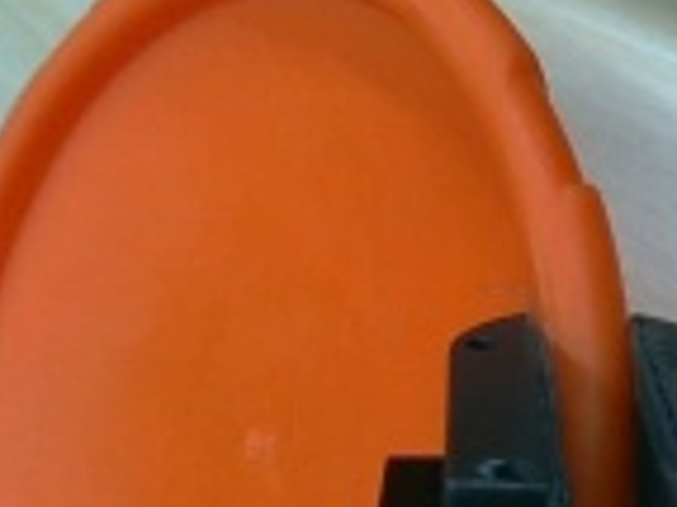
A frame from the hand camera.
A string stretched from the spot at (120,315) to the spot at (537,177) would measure 111 mm.
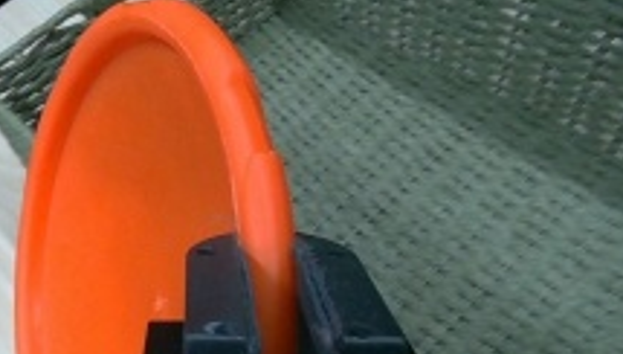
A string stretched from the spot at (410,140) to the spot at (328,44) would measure 109 mm.
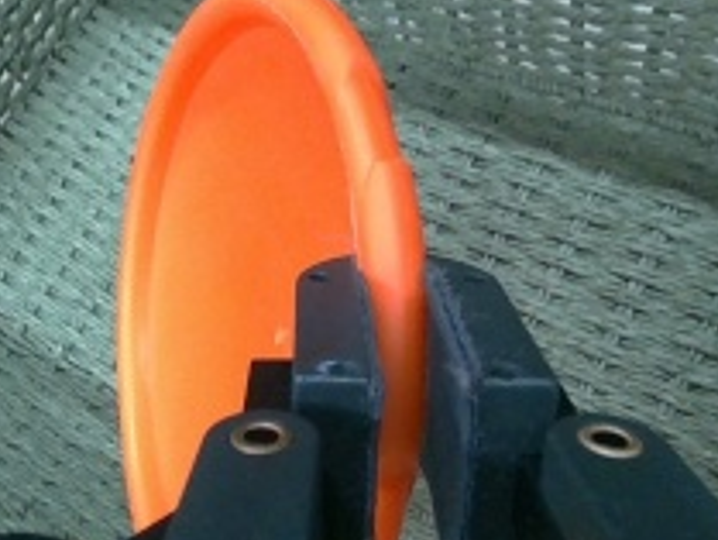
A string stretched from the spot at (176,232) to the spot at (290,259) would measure 54 mm.
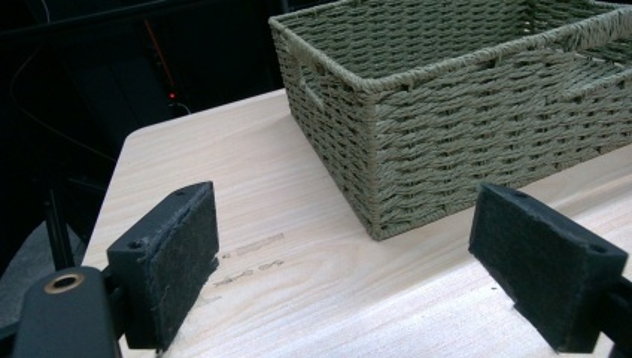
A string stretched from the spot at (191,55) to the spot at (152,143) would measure 707 mm.
